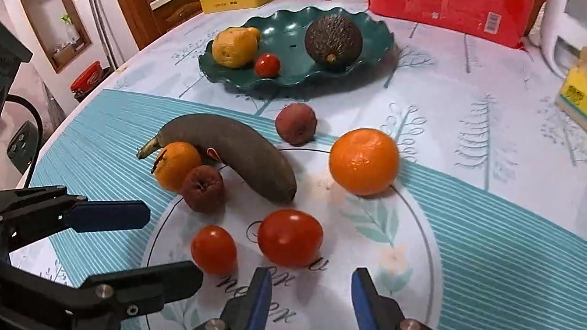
If a tool sweeps the larger orange at pixel 364,157 leftward in the camera image, does the larger orange at pixel 364,157 get closer to the smaller tomato at pixel 266,66? Return JSON.
Answer:
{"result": "yes"}
If the red tomato at pixel 291,235 and the smaller tomato at pixel 266,66 were slid sideways until both sat on one line of sight from the camera, which would block the view of the other, the red tomato at pixel 291,235 or the smaller tomato at pixel 266,66? Return JSON.
Answer:
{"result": "the red tomato"}
If this photo were rotated a quarter turn clockwise, would the larger orange at pixel 364,157 end up below or above the smaller tomato at pixel 266,66? Return JSON.
Answer:
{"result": "below"}
Assuming identical actual sizes, which would cover fewer pixels: the smaller tomato at pixel 266,66 or the larger orange at pixel 364,157? Return JSON.
Answer:
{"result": "the smaller tomato"}
With y measured upward from the image's bottom edge, is the y of the red tomato at pixel 291,235 less than the y of the larger orange at pixel 364,157? Return JSON.
Answer:
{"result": "yes"}
